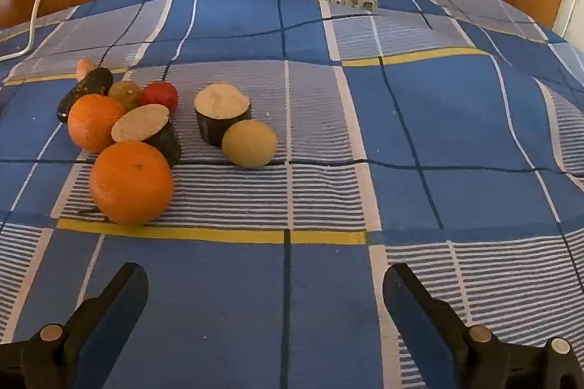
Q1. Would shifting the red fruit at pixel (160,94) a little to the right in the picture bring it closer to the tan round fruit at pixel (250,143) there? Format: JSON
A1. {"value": "yes"}

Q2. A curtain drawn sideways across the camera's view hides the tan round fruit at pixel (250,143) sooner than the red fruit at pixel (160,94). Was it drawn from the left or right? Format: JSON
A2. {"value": "right"}

